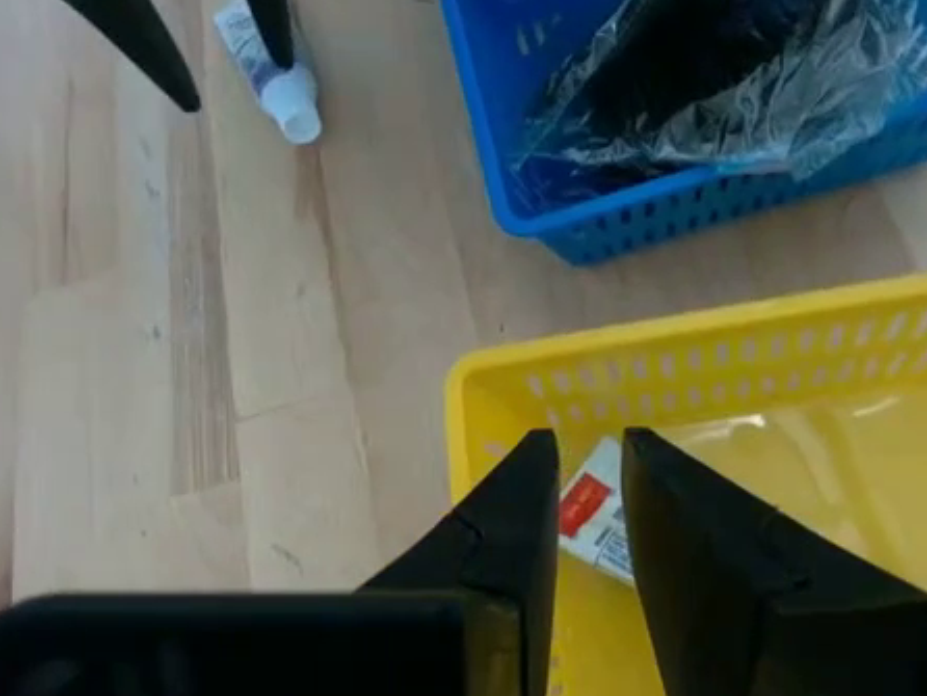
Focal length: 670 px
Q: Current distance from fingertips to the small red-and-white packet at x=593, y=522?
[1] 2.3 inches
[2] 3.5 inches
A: [2]
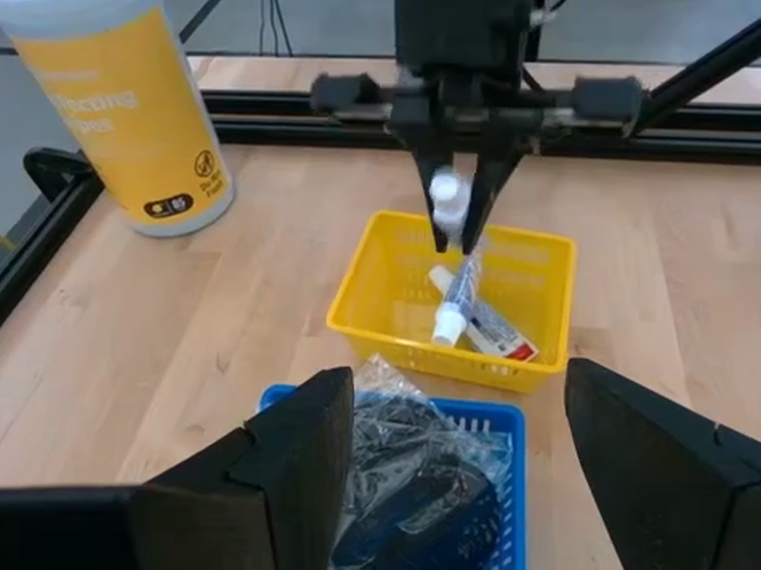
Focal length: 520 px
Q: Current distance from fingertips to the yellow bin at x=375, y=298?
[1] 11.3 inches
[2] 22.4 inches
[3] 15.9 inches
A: [1]
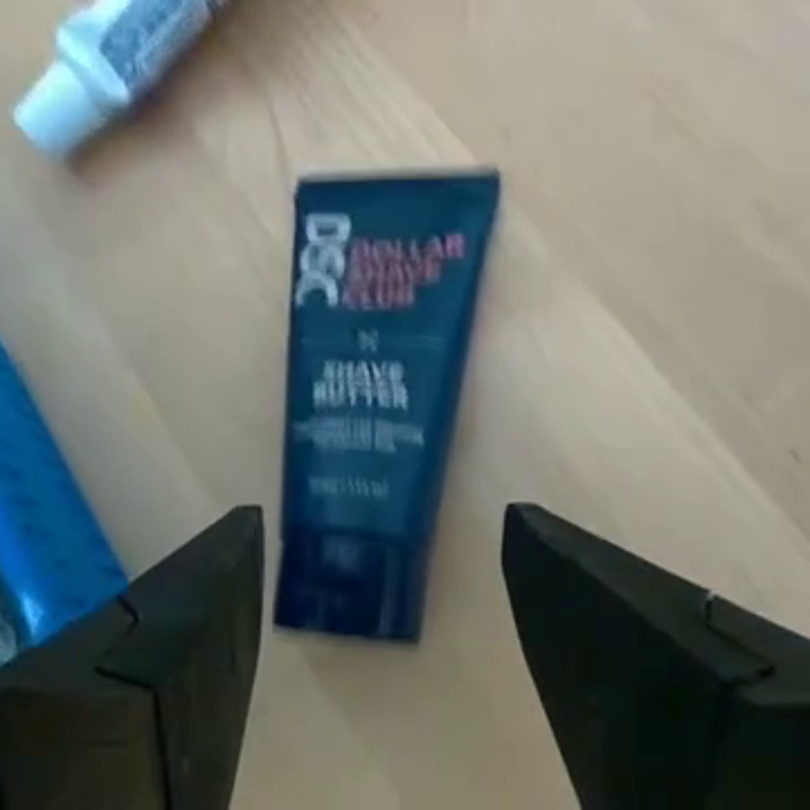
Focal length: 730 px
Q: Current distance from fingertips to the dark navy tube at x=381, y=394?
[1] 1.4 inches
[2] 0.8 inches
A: [1]
